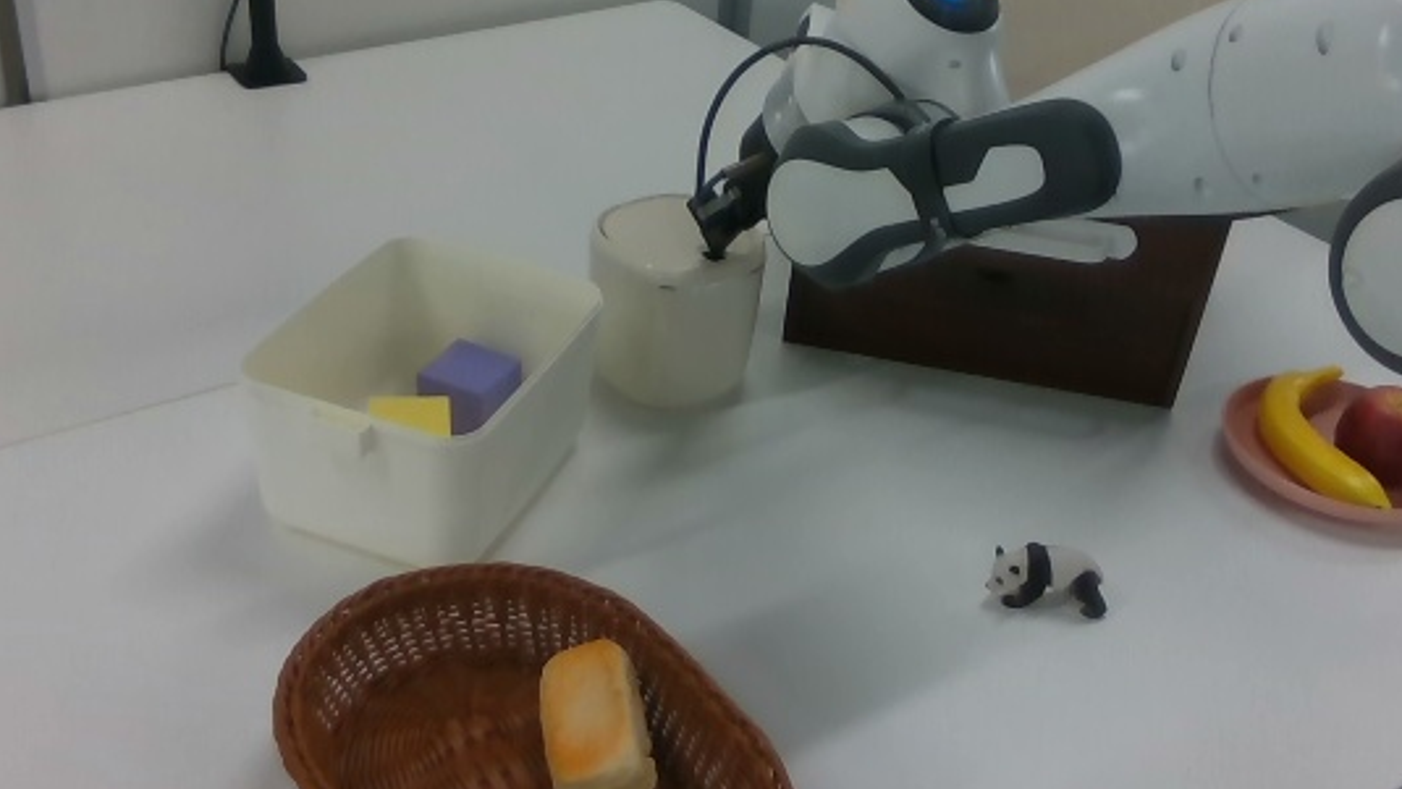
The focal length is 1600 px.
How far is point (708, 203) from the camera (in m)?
1.17
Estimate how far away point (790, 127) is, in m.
1.07
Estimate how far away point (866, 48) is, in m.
0.99
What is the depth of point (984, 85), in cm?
97.4
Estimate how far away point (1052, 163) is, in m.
0.82
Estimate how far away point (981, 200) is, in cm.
85.7
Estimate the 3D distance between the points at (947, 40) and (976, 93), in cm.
3.8
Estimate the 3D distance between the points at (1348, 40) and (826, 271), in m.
0.34
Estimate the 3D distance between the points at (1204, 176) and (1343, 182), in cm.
6.8
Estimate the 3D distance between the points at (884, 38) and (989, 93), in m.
0.07
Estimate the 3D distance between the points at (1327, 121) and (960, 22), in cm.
28.4
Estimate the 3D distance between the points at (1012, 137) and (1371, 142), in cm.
18.1
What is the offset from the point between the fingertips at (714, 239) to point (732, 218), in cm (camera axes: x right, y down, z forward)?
1.4, -1.2, -4.7
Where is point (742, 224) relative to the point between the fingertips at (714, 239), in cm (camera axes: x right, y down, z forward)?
2.1, -0.5, -6.9
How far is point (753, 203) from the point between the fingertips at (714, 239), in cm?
10.6
